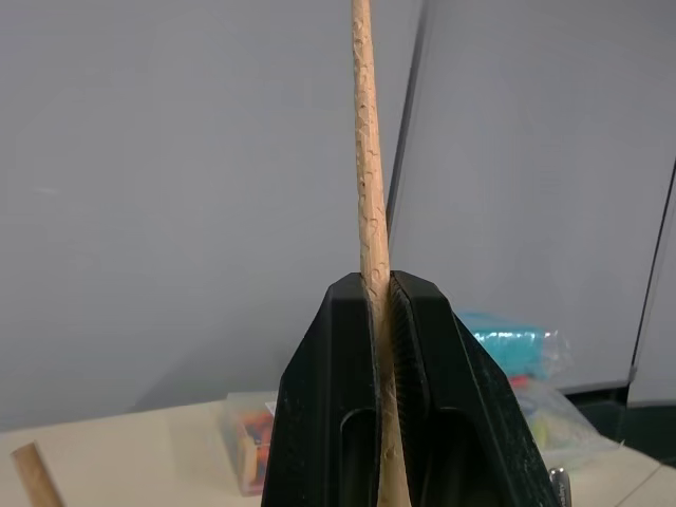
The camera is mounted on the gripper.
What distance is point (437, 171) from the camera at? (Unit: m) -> 0.815
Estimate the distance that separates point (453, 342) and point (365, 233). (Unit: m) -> 0.036
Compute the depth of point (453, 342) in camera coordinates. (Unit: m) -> 0.067
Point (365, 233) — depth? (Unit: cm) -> 9.5
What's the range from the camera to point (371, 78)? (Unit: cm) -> 10.7
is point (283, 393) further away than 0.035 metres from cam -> Yes.
